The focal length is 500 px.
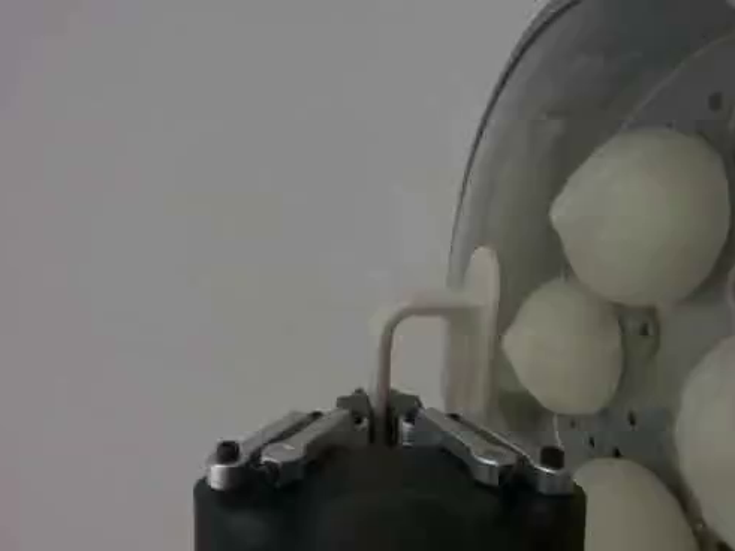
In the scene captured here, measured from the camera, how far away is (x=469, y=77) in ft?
1.49

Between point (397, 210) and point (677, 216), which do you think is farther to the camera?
point (397, 210)

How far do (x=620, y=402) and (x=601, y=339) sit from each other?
36 mm

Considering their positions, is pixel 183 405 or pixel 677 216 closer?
pixel 677 216

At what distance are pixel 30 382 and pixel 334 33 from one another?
0.45m

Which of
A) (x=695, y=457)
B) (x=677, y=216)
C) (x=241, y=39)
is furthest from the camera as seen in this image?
(x=241, y=39)

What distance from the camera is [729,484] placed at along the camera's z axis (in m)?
0.13

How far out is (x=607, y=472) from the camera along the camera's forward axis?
22.7cm

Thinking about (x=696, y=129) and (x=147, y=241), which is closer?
(x=696, y=129)

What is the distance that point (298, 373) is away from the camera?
49.5 cm

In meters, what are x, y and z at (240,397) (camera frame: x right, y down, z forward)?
(-0.129, 0.123, 0.494)

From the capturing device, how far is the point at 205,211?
461mm

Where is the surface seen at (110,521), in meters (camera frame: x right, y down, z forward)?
(-0.270, 0.258, 0.504)

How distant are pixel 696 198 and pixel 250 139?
1.193ft

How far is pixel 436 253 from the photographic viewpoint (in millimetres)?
486

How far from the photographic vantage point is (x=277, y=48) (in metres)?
0.44

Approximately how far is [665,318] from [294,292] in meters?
0.33

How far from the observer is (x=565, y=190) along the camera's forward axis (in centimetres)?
22.8

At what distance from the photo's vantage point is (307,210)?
470 millimetres

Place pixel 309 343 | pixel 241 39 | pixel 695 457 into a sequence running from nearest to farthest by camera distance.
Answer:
pixel 695 457 < pixel 241 39 < pixel 309 343

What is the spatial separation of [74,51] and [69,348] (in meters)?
0.28

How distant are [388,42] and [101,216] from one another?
0.31 m

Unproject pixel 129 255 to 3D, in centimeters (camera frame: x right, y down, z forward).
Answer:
(-22.7, -1.9, 46.1)
